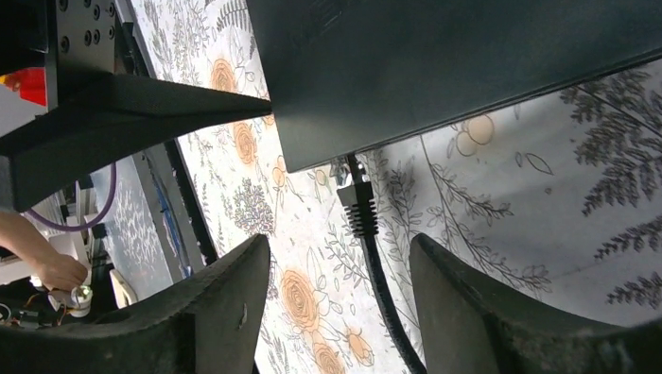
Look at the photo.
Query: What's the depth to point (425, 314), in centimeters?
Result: around 12.1 centimeters
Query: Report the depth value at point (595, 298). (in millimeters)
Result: around 114 millimeters
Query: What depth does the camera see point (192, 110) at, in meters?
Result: around 0.175 meters
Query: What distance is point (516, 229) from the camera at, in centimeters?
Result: around 12.9 centimeters
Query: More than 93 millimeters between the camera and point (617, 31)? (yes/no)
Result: no
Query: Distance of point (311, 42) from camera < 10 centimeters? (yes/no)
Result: no
